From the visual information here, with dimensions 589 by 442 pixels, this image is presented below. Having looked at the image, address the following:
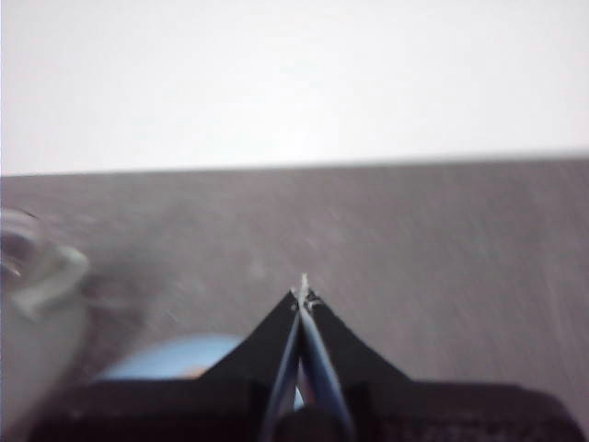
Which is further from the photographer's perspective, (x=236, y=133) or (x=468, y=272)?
(x=236, y=133)

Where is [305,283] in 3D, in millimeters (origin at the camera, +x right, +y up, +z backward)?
(3, -69, -447)

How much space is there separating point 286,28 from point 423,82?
9.58 inches

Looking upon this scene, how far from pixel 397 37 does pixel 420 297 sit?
432 millimetres

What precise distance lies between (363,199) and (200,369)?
0.369 metres

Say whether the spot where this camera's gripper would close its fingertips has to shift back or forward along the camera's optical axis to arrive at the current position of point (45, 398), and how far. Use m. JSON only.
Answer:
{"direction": "forward", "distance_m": 0.216}

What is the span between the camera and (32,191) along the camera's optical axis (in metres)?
0.851

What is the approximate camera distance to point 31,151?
35.77 inches

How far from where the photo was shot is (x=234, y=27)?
70.6cm

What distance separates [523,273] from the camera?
0.461m

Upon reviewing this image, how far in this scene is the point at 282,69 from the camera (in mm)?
722

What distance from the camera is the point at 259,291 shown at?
1.617 ft

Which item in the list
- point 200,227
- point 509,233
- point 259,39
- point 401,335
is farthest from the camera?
point 259,39

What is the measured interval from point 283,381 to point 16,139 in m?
1.035

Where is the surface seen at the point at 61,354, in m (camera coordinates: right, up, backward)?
(-0.209, -0.117, -0.361)

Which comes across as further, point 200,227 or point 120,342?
point 200,227

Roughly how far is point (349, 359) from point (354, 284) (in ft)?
1.317

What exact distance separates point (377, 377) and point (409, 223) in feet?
1.690

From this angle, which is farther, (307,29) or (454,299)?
(307,29)

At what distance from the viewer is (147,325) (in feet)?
1.520

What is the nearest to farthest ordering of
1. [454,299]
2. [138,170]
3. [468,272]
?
[454,299]
[468,272]
[138,170]

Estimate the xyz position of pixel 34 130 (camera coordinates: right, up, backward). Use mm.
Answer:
(-564, 189, -879)

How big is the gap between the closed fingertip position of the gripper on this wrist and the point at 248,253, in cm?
43.6

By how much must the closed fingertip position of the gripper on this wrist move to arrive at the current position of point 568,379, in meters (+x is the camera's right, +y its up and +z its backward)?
(0.221, -0.107, -0.210)

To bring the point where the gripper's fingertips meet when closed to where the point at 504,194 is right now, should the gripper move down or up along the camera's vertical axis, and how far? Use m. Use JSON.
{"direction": "up", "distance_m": 0.062}

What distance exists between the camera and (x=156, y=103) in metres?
0.802

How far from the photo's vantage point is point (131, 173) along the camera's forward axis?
872 mm
